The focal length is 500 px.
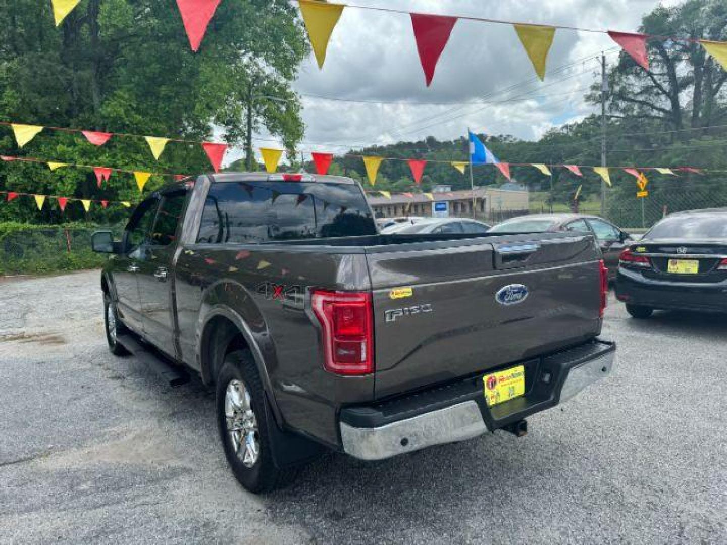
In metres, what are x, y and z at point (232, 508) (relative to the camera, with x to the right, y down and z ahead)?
(-0.72, 1.30, 2.74)

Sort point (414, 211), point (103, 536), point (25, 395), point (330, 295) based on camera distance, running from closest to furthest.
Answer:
point (330, 295)
point (103, 536)
point (25, 395)
point (414, 211)

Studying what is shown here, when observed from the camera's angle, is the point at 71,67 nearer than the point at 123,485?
No

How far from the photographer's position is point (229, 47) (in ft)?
70.4

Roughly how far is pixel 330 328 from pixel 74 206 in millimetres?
22849

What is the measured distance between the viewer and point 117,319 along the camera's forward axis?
5680 mm

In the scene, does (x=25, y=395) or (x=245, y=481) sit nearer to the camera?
(x=245, y=481)

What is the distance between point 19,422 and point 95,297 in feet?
25.6

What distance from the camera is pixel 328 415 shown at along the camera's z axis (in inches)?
88.7

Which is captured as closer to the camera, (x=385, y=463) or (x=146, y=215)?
(x=385, y=463)

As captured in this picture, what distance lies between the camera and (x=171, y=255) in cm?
377

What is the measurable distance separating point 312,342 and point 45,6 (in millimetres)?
23625

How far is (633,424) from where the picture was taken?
366cm

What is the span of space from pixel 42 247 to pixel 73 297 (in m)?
7.03

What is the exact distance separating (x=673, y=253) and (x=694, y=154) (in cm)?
3701

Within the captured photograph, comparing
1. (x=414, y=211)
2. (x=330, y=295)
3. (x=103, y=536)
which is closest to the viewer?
(x=330, y=295)

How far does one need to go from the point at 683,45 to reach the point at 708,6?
317 cm

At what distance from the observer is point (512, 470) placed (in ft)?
10.1

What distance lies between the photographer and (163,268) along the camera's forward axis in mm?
3906

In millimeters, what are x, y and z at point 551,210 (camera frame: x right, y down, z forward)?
(16760, -5527, 44688)

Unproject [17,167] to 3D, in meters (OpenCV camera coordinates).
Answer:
(-13.02, -3.95, 18.84)

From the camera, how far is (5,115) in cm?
1903

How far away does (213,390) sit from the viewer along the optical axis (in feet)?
14.9
